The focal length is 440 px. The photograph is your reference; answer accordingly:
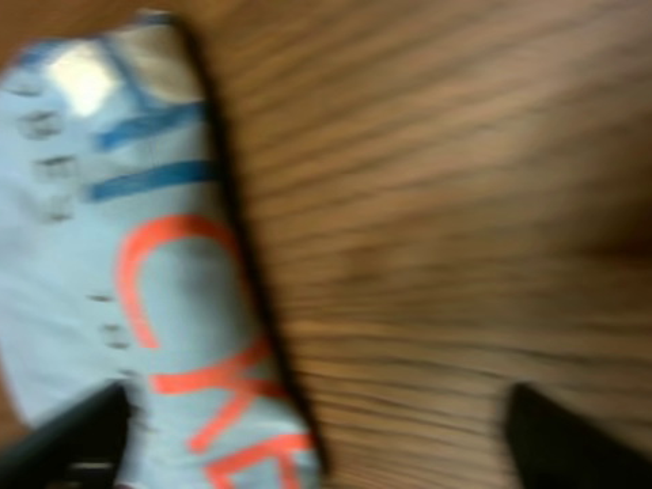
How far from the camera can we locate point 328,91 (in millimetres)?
145

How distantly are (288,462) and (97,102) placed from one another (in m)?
0.153

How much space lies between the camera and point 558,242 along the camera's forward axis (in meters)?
0.123

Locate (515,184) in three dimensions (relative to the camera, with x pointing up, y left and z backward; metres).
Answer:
(0.017, -0.053, -0.125)

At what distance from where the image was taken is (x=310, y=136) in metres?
0.152

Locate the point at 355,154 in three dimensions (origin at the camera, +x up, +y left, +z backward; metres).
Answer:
(0.030, -0.010, -0.146)

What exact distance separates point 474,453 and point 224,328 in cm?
9.7

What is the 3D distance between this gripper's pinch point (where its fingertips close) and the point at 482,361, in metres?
0.071

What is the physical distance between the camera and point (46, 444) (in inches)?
2.50

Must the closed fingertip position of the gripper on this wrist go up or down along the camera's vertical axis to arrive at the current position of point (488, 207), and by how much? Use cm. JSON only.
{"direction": "up", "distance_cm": 4.5}

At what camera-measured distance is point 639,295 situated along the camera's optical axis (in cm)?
11.7

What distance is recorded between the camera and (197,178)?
155mm

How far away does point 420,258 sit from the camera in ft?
0.474

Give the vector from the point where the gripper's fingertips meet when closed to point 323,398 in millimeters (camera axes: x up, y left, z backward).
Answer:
(-28, -1, -84)

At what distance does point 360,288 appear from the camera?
15.8cm

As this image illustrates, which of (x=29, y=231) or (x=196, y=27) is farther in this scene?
(x=29, y=231)

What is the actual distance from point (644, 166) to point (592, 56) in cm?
3.0

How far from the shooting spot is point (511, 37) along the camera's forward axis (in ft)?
0.383

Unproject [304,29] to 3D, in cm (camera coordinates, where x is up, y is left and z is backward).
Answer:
(7.1, 0.7, -14.4)

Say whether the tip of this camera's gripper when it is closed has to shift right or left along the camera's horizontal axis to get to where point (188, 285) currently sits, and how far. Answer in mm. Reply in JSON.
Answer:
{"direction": "left", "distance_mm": 46}

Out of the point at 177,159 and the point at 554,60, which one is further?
the point at 177,159

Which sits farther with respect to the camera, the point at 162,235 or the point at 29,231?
the point at 29,231

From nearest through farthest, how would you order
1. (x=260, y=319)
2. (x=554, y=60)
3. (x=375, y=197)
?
(x=554, y=60) → (x=375, y=197) → (x=260, y=319)

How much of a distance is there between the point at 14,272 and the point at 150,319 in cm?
11.5

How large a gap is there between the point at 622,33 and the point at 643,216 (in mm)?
45

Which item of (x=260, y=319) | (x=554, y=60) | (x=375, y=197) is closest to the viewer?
(x=554, y=60)
